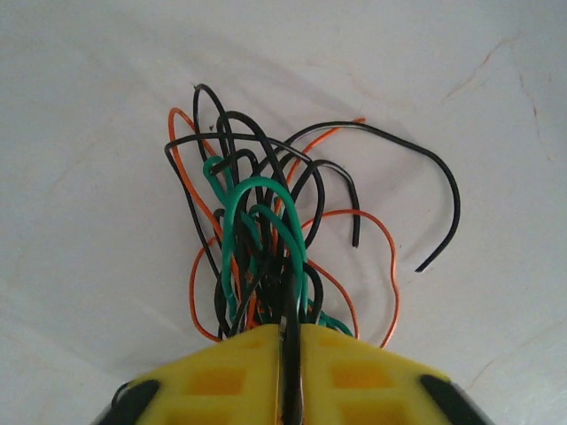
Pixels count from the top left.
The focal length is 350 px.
Does point column 524, row 264 lie farther from the camera than the white table seen at column 81, row 177?
Yes.
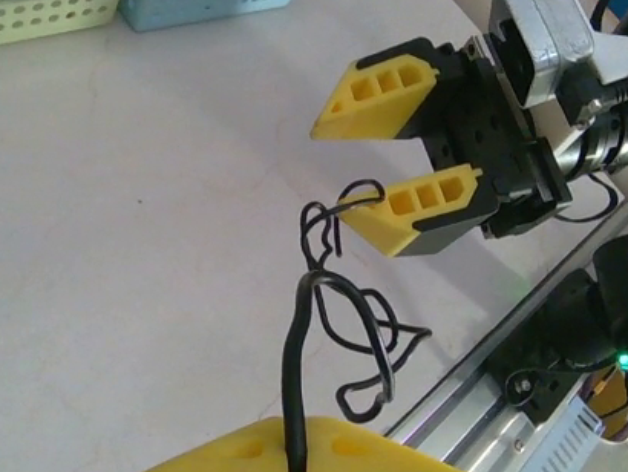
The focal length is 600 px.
Does point column 582, row 333 lie farther from the camera than the white tabletop seen at column 29, row 241?
Yes.
